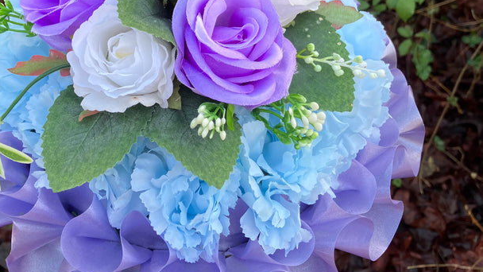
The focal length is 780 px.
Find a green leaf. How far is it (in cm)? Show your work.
Location: (86, 140)
Edge pixels: (44, 160), (152, 108)
Size in the image = sqrt((152 - 44)^2 + (160 - 108)^2) = 120 px
Actual size ≈ 6.5 cm
Depth = focal length * actual size / size in the image = 780 * 6.5 / 120 = 42.2 cm
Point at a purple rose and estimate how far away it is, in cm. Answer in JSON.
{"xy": [231, 43], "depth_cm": 39.6}
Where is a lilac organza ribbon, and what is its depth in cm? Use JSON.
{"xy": [144, 254], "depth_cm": 46.7}
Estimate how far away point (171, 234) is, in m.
0.437
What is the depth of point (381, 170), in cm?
50.3
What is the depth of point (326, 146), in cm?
46.2
